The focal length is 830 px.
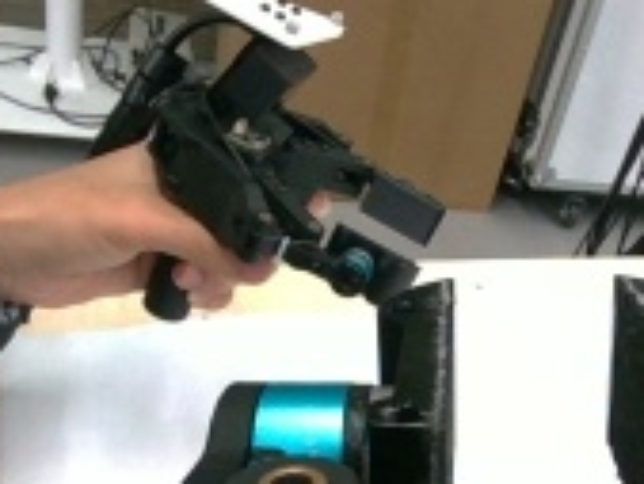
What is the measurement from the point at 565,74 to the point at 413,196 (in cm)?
173.7

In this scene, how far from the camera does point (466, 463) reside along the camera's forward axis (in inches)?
19.00

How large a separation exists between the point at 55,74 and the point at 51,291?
1881 millimetres

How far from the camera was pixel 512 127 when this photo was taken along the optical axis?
2108mm

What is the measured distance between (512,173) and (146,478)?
1910 mm

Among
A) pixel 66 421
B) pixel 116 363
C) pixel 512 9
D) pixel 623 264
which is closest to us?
pixel 66 421

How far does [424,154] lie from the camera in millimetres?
2086

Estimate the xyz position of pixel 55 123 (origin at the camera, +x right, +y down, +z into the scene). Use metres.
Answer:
(-0.619, -0.273, 2.120)

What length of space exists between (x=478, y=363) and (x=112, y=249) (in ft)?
0.95

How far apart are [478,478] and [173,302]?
204 millimetres

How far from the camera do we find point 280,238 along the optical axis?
33.5 cm

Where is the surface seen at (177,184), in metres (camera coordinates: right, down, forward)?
(-0.059, -0.023, 0.365)

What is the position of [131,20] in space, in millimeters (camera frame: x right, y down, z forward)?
(-509, -603, 2460)

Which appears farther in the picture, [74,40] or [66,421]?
[74,40]

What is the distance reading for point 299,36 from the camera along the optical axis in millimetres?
352

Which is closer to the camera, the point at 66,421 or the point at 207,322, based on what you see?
the point at 66,421

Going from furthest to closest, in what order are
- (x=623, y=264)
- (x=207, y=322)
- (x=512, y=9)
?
(x=512, y=9)
(x=623, y=264)
(x=207, y=322)

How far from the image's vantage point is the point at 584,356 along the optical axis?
0.60 metres

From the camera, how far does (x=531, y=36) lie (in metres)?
2.00

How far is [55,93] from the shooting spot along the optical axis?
7.237 ft

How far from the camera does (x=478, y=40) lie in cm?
196.9

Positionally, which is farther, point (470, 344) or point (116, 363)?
point (470, 344)
